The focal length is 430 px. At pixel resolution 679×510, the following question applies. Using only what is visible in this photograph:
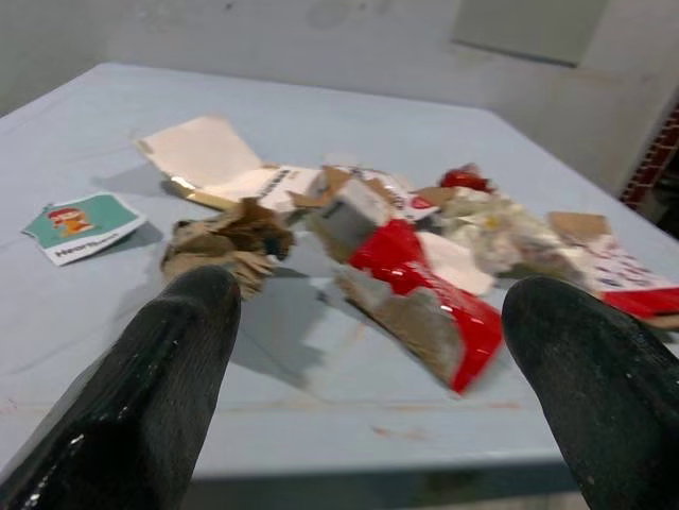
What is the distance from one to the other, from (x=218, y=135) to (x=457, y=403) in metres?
0.345

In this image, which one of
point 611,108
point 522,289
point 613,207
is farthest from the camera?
point 611,108

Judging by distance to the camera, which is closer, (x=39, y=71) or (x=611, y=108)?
(x=39, y=71)

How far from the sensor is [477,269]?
353 millimetres

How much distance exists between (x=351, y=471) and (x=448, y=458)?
0.051 m

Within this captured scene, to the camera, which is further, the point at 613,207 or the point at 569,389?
the point at 613,207

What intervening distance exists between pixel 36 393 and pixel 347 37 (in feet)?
2.705

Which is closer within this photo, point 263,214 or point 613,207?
point 263,214

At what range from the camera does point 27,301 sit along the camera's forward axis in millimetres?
252

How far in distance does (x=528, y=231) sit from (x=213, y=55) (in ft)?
2.455

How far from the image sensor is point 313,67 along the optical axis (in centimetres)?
86.1

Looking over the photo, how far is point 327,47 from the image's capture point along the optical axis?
0.847 meters

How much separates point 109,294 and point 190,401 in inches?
9.06

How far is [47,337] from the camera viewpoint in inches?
9.13

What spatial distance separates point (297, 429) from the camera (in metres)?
0.211

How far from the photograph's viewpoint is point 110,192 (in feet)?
1.201

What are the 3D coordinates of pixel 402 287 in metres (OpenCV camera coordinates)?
(0.037, 0.019, 0.276)

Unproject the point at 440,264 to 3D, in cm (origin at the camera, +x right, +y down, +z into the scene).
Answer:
(7.7, 0.5, 34.4)

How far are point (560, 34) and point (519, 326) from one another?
3.260 feet

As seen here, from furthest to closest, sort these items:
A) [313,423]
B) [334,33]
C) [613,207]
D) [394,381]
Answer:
[334,33] → [613,207] → [394,381] → [313,423]

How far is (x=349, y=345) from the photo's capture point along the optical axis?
0.867ft

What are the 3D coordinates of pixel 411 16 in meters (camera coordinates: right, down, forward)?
(0.130, -0.472, 0.833)

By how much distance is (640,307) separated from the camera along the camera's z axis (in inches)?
13.39
